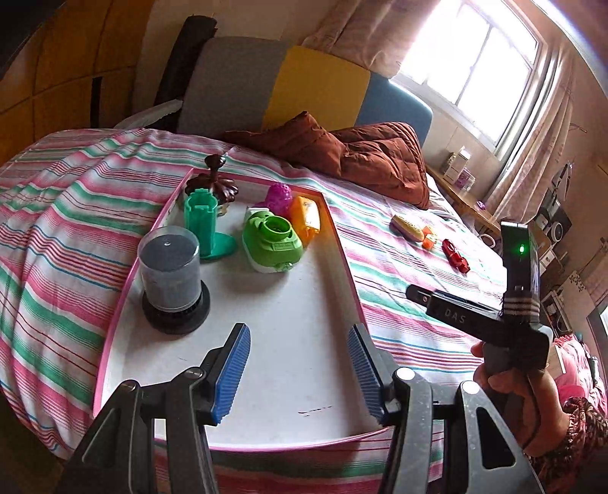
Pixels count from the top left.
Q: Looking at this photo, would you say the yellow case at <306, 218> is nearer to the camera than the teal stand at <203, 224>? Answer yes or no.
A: no
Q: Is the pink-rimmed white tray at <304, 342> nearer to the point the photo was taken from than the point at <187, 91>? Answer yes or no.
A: yes
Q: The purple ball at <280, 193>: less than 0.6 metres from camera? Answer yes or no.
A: yes
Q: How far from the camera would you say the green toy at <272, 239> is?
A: approx. 20.7 centimetres
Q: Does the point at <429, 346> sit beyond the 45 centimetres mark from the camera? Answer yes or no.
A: no
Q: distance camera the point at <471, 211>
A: approx. 89.1 centimetres
